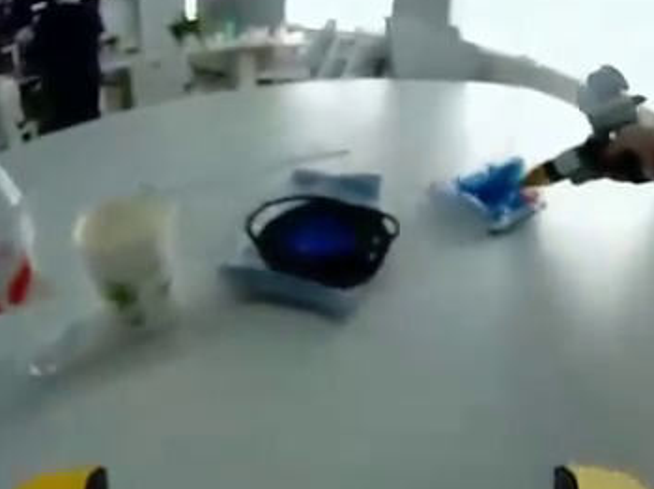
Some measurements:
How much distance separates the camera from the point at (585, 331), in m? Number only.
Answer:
0.269
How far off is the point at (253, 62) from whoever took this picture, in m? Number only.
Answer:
3.313
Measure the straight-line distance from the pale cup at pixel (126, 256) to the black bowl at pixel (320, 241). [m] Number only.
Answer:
0.164
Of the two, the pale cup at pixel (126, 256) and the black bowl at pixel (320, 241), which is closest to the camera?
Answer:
pale cup
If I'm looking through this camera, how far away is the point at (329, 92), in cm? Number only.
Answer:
100.9
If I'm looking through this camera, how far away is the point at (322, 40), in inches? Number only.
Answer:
95.8
